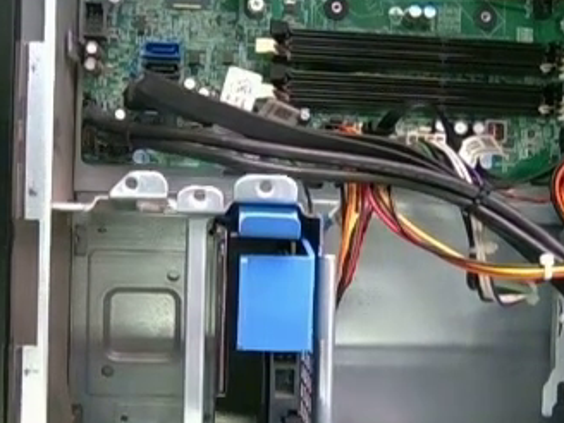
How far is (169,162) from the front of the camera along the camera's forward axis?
0.321 m

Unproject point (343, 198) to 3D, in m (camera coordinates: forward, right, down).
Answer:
(0.279, 0.025, -0.005)

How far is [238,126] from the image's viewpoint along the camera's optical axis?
0.844ft

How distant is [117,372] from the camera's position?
334 millimetres

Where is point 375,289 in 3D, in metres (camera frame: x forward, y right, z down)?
(0.352, 0.048, 0.041)

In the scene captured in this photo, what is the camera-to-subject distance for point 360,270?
35.2 cm

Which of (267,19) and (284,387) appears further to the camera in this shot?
(267,19)

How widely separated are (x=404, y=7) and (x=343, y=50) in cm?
4.0

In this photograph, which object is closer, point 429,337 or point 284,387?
point 284,387

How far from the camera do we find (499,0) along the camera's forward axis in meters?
0.341

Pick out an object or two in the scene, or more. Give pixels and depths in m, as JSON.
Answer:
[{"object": "drive cage", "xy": [138, 324], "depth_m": 0.336}, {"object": "disk", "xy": [277, 305], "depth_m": 0.187}]

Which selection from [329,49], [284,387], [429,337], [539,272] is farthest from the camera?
[429,337]

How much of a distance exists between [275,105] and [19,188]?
0.121 metres

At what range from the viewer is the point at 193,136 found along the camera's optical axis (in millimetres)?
260

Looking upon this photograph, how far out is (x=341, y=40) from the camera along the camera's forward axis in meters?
0.326

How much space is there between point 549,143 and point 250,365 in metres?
0.225

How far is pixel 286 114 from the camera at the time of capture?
26.7cm

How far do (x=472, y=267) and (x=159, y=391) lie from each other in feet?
0.550
